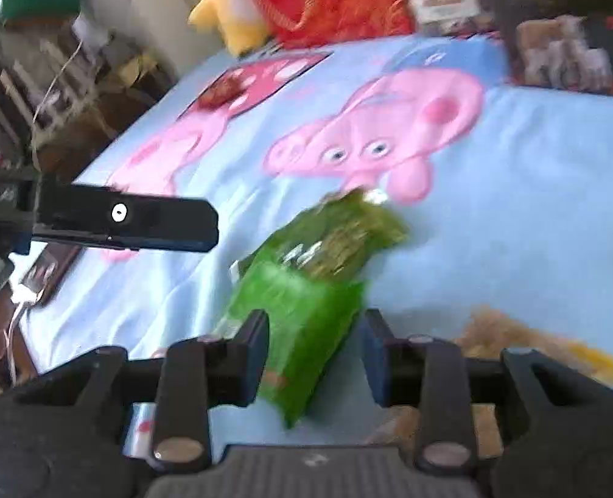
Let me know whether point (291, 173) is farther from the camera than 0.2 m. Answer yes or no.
yes

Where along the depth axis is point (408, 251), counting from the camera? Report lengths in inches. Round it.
around 9 in

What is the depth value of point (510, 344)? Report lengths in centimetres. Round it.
around 16 cm

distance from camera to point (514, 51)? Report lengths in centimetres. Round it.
around 25 cm

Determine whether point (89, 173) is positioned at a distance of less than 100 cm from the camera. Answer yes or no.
yes

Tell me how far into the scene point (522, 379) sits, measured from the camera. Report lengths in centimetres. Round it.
around 8 cm

